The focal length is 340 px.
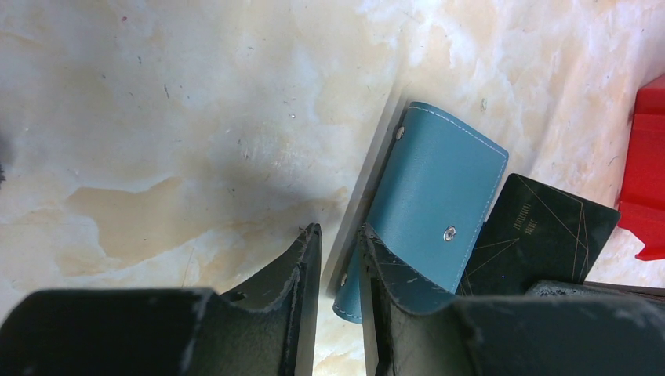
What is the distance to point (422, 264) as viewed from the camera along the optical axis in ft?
0.553

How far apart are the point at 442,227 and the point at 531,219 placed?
52 mm

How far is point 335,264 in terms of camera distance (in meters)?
0.165

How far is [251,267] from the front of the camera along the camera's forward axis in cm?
14.1

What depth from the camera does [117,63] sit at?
9.9 centimetres

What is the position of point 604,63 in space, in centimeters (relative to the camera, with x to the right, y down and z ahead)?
(20.1, -9.4, 25.2)

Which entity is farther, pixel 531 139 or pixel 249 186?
pixel 531 139

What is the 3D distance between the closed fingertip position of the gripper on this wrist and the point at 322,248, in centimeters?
1.5

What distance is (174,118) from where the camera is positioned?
0.365 ft

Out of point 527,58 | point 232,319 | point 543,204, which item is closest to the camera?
point 232,319

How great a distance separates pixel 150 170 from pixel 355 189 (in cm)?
8.5

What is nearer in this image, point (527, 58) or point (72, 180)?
point (72, 180)

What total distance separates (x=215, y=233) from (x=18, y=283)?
0.190 ft

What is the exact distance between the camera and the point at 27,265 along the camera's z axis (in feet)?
0.331

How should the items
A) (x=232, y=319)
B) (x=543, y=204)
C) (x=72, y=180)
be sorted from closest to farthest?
(x=232, y=319)
(x=72, y=180)
(x=543, y=204)

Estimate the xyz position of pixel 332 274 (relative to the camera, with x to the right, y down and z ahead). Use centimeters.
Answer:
(-0.3, 4.2, 16.6)

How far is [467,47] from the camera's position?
17.3 cm

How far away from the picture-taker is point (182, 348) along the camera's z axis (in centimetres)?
3.2

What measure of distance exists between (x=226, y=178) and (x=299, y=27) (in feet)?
0.204

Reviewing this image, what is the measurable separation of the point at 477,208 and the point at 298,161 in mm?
101

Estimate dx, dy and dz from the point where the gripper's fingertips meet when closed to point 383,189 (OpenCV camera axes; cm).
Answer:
(2.0, -1.8, 0.2)

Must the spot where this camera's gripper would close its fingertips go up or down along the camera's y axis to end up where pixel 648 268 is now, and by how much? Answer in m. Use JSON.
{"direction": "down", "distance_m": 0.094}

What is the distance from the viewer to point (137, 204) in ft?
0.369

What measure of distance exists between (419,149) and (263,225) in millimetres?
74

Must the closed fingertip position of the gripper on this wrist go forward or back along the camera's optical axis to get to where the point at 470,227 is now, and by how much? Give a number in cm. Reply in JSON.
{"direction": "forward", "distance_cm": 3.1}

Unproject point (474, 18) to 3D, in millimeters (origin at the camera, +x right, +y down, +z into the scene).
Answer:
(69, -86, 171)

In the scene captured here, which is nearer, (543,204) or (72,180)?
(72,180)
